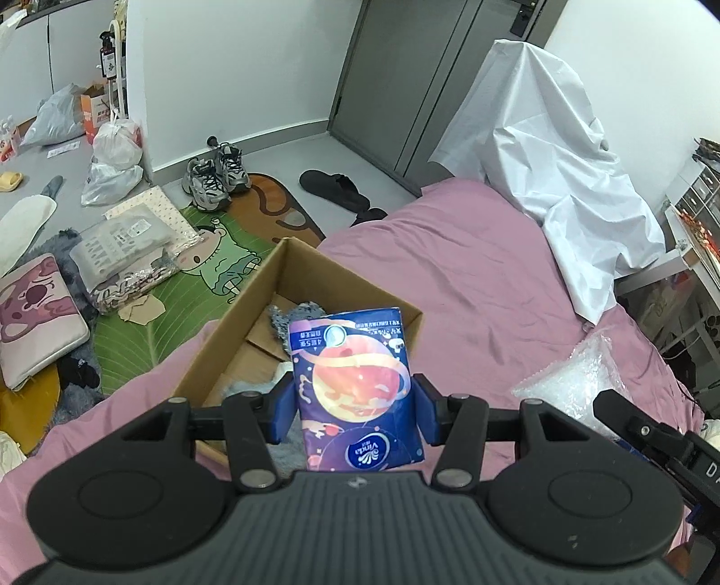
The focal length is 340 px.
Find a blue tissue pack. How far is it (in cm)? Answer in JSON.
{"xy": [356, 387], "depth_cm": 12.9}
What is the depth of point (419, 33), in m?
0.987
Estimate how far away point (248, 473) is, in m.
0.061
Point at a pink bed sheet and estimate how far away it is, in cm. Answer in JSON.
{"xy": [450, 279], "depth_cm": 46.4}
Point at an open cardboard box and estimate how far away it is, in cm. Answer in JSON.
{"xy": [315, 266], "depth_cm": 32.4}
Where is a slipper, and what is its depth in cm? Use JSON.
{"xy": [333, 189], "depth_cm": 119.2}
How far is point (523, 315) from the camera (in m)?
0.476
